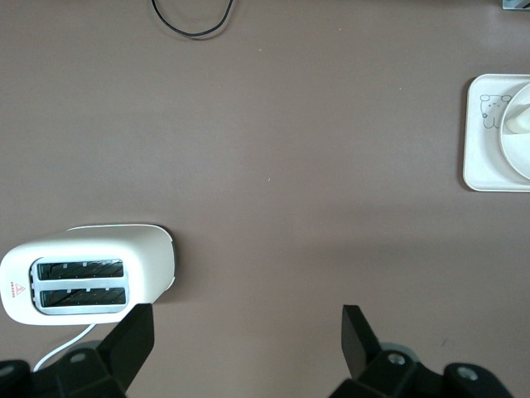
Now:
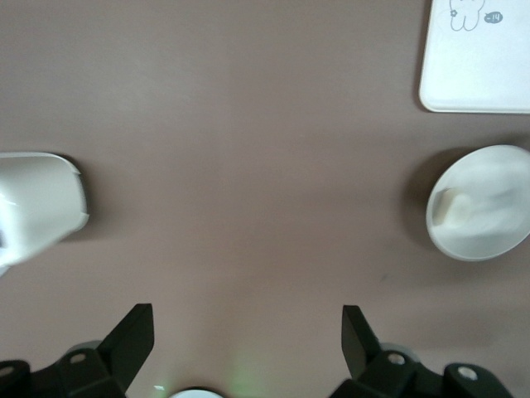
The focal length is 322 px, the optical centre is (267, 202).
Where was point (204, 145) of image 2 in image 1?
[282, 218]
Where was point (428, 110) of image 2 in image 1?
[472, 190]
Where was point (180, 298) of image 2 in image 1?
[251, 360]
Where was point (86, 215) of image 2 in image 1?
[174, 279]
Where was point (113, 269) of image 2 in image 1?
[191, 330]
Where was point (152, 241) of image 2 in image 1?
[230, 304]
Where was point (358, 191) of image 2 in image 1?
[416, 258]
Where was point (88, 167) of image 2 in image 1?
[179, 236]
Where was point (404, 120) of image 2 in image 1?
[452, 198]
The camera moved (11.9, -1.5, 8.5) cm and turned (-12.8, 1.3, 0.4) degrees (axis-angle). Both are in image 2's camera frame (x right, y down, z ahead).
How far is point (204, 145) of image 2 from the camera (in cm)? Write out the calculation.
In image 1: (282, 218)
Lens distortion: small
Corrected for the turn = (282, 218) rotated by (12.8, -1.3, -0.4) degrees = (275, 145)
Disparity in x = 275 - 204 = 71 px
Pixels from centre = 275 - 267 = 8 px
Depth = (focal length * move right - pixels from centre * move ahead) / disparity = (322 * 11.9 - 8 * 8.5) / 71 = (3831.8 - 68) / 71 = 3763.8 / 71 = 53.0 cm
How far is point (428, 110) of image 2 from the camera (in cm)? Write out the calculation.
In image 1: (472, 190)
Lens distortion: small
Corrected for the turn = (472, 190) rotated by (12.8, -1.3, -0.4) degrees = (468, 115)
Disparity in x = 468 - 428 = 40 px
Pixels from centre = 468 - 267 = 201 px
Depth = (focal length * move right - pixels from centre * move ahead) / disparity = (322 * 11.9 - 201 * 8.5) / 40 = (3831.8 - 1708.5) / 40 = 2123.3 / 40 = 53.1 cm
